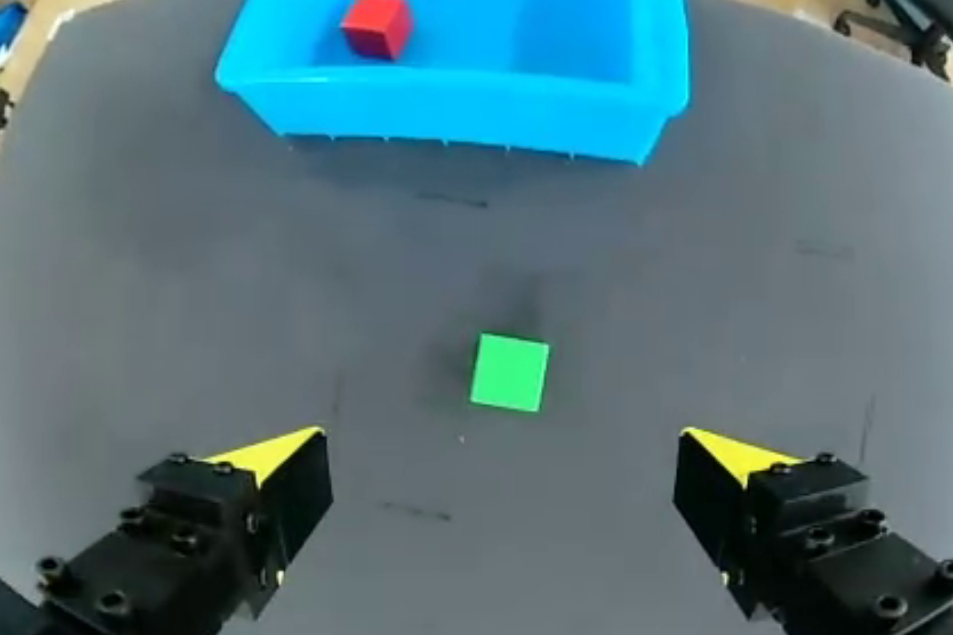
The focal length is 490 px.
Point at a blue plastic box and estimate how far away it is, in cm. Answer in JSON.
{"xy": [462, 113], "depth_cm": 21.9}
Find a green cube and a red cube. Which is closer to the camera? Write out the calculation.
Green cube: pixel (510, 373), depth ≈ 19.9 cm
Red cube: pixel (373, 23), depth ≈ 23.9 cm
Comparison: 19.9 < 23.9
Answer: green cube
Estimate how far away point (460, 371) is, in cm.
22.7
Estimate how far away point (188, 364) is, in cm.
22.4
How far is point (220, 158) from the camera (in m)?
0.253
